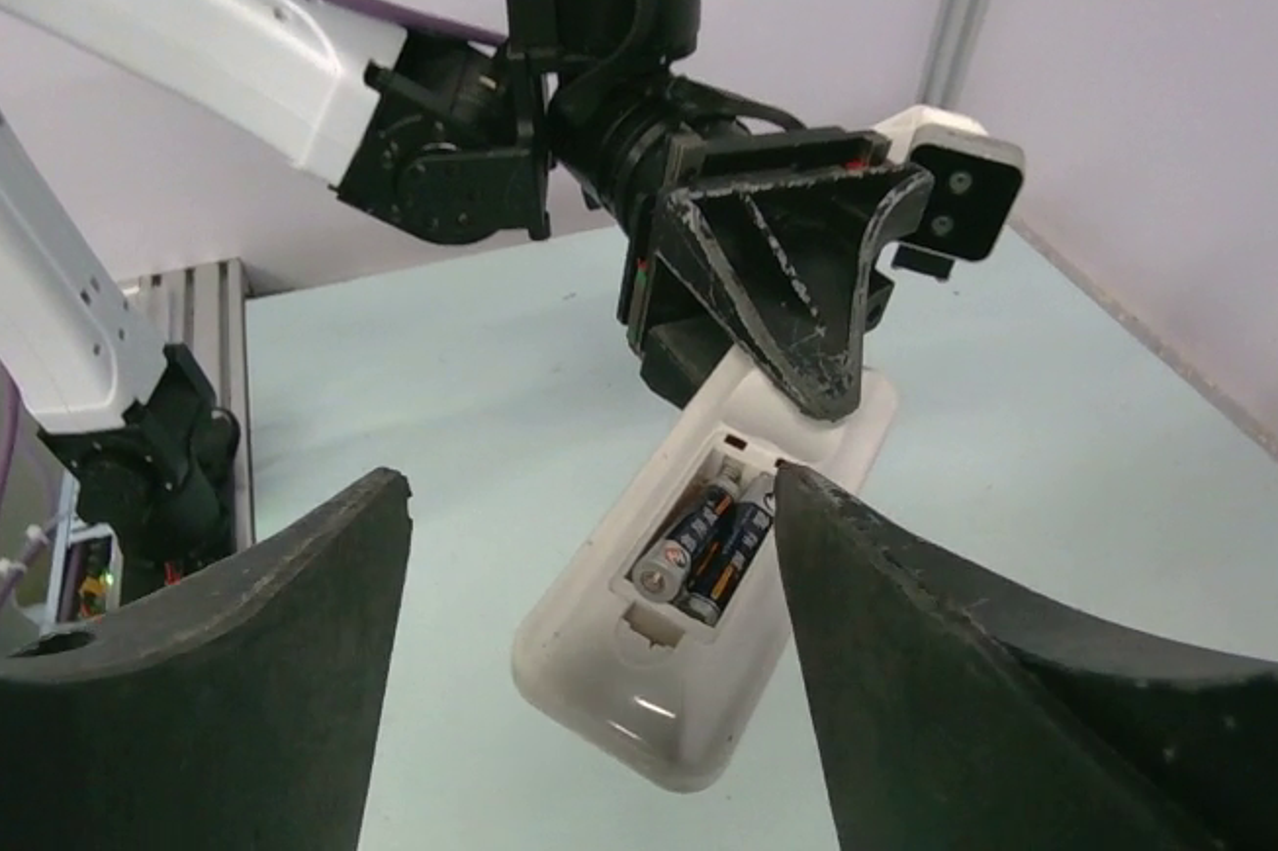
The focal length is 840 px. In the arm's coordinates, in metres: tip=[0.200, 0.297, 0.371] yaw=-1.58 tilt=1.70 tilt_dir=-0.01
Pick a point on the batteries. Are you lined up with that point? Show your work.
Batteries: pixel (727, 560)
Spot straight below the gripper: (593, 588)
Error right in the image ≈ 0.029 m
Error up in the image ≈ 0.008 m
Image right, in the arm's axes = (cos(yaw), sin(yaw)) = (cos(-1.58), sin(-1.58)) = (-0.009, -1.000)
Image up, in the arm's axes = (-sin(yaw), cos(yaw)) = (1.000, -0.009)
Move = error right × image right + error up × image up = 0.029 × (-0.009, -1.000) + 0.008 × (1.000, -0.009) = (0.008, -0.029) m
New position = tip + move = (0.200, 0.297) + (0.008, -0.029) = (0.208, 0.268) m
Length of the move = √(0.008² + (-0.029)²) = 0.030 m
Lined up (within 0.02 m)? 0.030 ≥ 0.02, so no
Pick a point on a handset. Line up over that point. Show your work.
Handset: pixel (646, 705)
Spot straight below the gripper: (593, 588)
Error right in the image ≈ 0.010 m
Error up in the image ≈ -0.023 m
Image right, in the arm's axes = (cos(yaw), sin(yaw)) = (cos(-1.58), sin(-1.58)) = (-0.009, -1.000)
Image up, in the arm's axes = (-sin(yaw), cos(yaw)) = (1.000, -0.009)
Move = error right × image right + error up × image up = 0.010 × (-0.009, -1.000) + (-0.023) × (1.000, -0.009) = (-0.023, -0.010) m
New position = tip + move = (0.200, 0.297) + (-0.023, -0.010) = (0.177, 0.287) m
Length of the move = √((-0.023)² + (-0.010)²) = 0.025 m
Lined up to begin with (within 0.02 m)? 0.025 ≥ 0.02, so no
